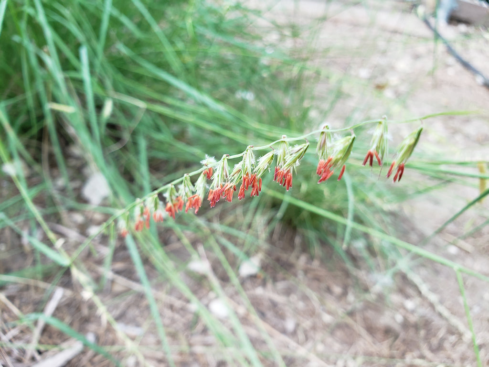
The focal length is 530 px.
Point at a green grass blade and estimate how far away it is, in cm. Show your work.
Pixel: (90, 95)
Edges: (82, 46), (98, 148)
Size in pixels = sqrt((98 - 82)^2 + (148 - 46)^2) = 103 px
Real size ≈ 7.4 cm
Depth = focal length * real size / size in pixels = 530 * 7.4 / 103 = 38.1 cm
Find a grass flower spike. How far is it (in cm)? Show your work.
Pixel: (260, 167)
Edges: (120, 221), (421, 130)
Size in pixels = sqrt((421 - 120)^2 + (221 - 130)^2) = 314 px
Real size ≈ 14.6 cm
Depth = focal length * real size / size in pixels = 530 * 14.6 / 314 = 24.6 cm
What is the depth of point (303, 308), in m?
0.459
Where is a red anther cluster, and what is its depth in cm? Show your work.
Pixel: (327, 169)
Edges: (316, 170), (344, 169)
Size in pixels = sqrt((344 - 316)^2 + (170 - 169)^2) = 28 px
Real size ≈ 1.3 cm
Depth = focal length * real size / size in pixels = 530 * 1.3 / 28 = 24.6 cm
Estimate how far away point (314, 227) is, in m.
0.516
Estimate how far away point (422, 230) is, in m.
0.568
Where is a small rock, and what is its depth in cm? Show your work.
Pixel: (96, 188)
Edges: (90, 203), (101, 173)
Size in pixels = sqrt((101 - 90)^2 + (203 - 173)^2) = 32 px
Real size ≈ 3.0 cm
Depth = focal length * real size / size in pixels = 530 * 3.0 / 32 = 49.7 cm
